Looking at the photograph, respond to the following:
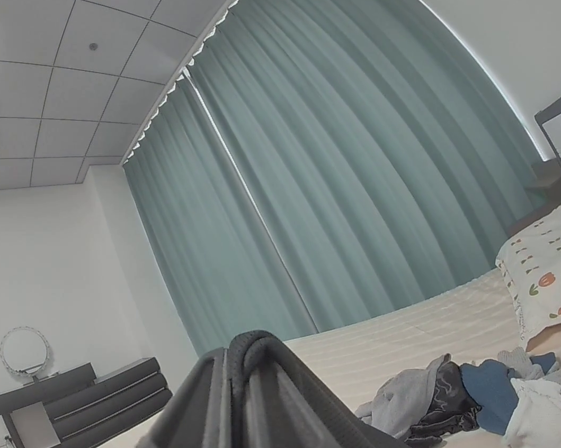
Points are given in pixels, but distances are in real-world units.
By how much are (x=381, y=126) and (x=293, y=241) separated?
96.2 centimetres

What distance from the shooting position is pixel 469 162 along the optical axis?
1.319 m

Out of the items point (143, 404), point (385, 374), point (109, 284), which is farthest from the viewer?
point (109, 284)

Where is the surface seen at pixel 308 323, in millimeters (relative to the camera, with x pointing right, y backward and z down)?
(220, -2001, 733)

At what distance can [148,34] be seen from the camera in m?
1.750

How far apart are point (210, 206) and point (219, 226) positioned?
20.0 cm

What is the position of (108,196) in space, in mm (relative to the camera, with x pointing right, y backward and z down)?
(-2041, -2851, -316)

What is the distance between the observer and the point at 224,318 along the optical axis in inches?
97.84

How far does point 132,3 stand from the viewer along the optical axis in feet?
4.659

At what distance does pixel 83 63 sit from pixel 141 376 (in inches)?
116.30

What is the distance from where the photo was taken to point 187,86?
231.0 centimetres

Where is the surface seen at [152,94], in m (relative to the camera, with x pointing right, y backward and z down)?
(-1.272, -2.411, -1.323)

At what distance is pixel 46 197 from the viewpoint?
2.568m

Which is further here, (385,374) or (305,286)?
(305,286)

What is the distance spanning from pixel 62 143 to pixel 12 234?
1.191m

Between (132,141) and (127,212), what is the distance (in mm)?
880

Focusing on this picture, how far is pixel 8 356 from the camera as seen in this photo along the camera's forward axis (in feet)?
5.429

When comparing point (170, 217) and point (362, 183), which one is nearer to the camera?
point (362, 183)

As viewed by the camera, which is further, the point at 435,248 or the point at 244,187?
the point at 244,187

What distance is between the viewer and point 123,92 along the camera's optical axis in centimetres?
216.1

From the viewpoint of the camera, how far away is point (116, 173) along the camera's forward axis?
3070 mm

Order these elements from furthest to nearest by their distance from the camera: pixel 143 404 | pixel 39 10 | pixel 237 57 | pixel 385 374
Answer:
pixel 143 404 → pixel 237 57 → pixel 39 10 → pixel 385 374

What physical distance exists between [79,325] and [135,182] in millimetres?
1811
